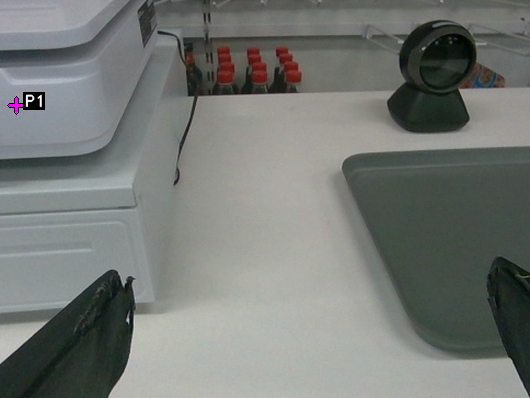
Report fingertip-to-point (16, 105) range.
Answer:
20.8 cm
